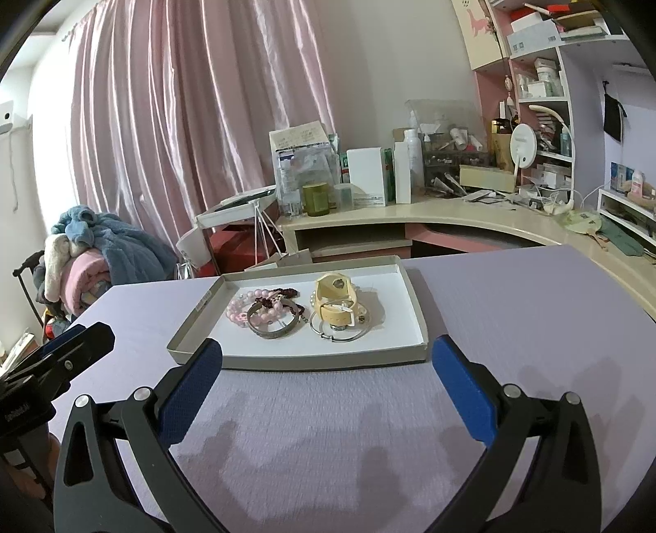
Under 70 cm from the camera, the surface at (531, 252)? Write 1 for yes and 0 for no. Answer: 1
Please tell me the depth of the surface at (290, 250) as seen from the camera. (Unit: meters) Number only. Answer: 0.748
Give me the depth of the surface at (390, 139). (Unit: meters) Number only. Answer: 0.976
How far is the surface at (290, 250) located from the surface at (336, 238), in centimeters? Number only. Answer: 15.7
